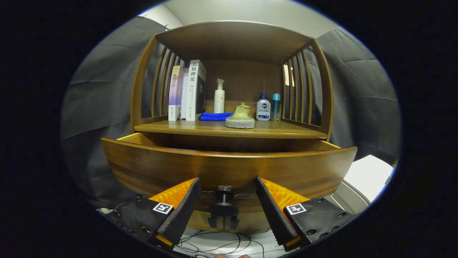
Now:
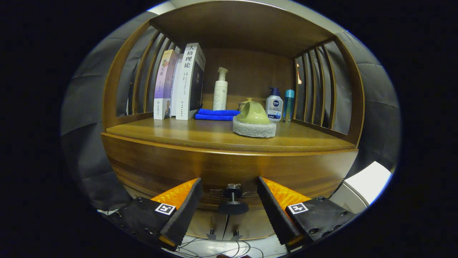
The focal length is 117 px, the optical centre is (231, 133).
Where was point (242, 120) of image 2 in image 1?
[230, 118]
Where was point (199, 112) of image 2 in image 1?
[203, 115]
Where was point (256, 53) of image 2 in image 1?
[248, 63]
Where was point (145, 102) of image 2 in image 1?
[161, 108]
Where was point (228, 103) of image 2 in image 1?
[225, 108]
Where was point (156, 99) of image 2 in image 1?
[170, 106]
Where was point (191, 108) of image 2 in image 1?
[197, 112]
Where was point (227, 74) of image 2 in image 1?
[224, 84]
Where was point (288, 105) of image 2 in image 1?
[275, 107]
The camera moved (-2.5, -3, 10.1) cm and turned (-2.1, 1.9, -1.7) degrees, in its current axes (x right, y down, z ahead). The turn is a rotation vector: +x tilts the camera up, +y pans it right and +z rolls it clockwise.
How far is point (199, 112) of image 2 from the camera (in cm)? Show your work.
Same point in image 1: (203, 115)
Lens distortion: small
Without the rotation = (203, 115) rotated by (2.1, -1.9, 1.7) degrees = (199, 110)
Parallax in y = 110 - 112 = -2 px, too small to triangulate
Depth ≈ 30.4 cm
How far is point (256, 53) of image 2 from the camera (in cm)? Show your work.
Same point in image 1: (248, 63)
Lens distortion: too large to triangulate
Depth ≈ 40.5 cm
